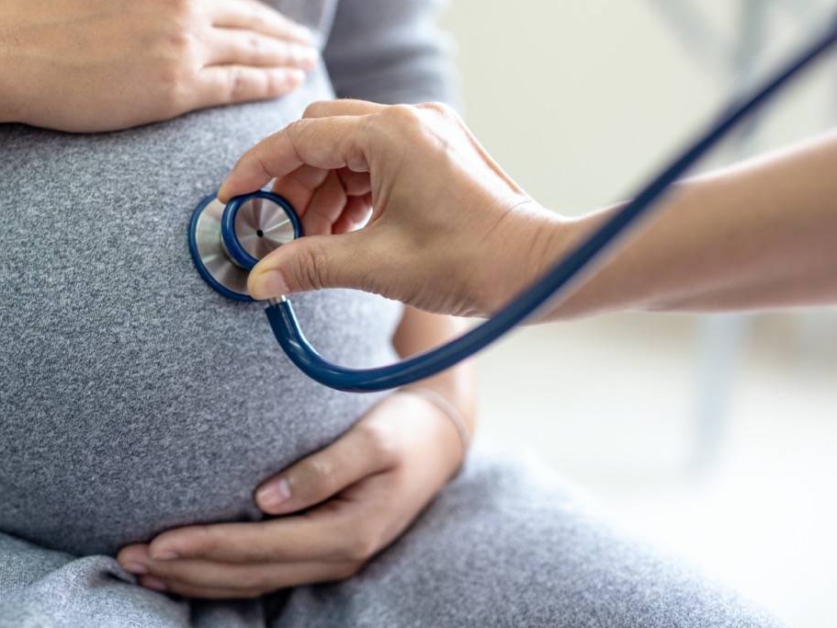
**Question:** For the stethoscope chest piece, is its width over 0.068 meters? (Y/N)
**Answer:** N.

**Question:** Camera-to-stethoscope chest piece range, in m? Answer in a sentence.
**Answer:** It's roughly 0.567 meters from the lens.

